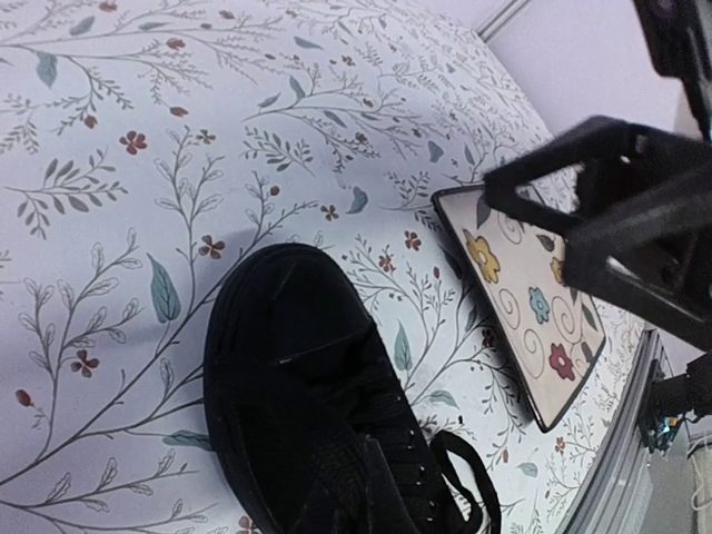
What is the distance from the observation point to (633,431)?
1.223 ft

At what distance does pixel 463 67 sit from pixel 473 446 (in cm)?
52.3

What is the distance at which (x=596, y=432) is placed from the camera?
318 mm

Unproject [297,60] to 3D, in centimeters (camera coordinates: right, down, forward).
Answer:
(-4.8, -17.4, 29.5)

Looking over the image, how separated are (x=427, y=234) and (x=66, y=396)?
0.255 m

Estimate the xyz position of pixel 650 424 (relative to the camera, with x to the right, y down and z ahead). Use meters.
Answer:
(0.418, 0.228, 0.386)

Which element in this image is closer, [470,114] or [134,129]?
[134,129]

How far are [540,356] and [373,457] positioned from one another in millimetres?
262

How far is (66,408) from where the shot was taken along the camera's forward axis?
118 millimetres

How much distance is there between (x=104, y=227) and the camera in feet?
0.518

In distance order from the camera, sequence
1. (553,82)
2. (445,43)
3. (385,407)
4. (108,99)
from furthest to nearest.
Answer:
(553,82) > (445,43) > (108,99) > (385,407)

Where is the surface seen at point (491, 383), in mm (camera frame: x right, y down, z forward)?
(102, 89, 258)

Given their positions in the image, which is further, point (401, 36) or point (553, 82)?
point (553, 82)

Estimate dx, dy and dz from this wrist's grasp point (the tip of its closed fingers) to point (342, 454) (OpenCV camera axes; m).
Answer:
(-0.003, -0.005, -0.010)

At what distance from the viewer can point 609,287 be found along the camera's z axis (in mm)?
85

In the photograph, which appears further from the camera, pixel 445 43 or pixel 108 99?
pixel 445 43

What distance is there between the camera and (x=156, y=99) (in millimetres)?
202

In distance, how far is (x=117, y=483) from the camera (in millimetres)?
117

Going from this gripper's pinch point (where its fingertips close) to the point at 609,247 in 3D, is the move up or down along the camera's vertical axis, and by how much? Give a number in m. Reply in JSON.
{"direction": "up", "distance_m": 0.055}

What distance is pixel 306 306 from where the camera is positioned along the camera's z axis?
0.509 ft

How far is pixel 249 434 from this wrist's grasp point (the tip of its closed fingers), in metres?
0.056

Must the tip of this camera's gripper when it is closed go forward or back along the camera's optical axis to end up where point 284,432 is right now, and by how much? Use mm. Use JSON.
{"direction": "forward", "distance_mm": 37}

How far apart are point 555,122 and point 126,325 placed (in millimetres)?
797

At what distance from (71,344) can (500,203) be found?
0.629ft

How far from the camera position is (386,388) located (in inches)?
5.90

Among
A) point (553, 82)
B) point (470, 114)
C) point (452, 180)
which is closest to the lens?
point (452, 180)

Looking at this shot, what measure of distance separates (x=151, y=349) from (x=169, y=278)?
3.6 cm
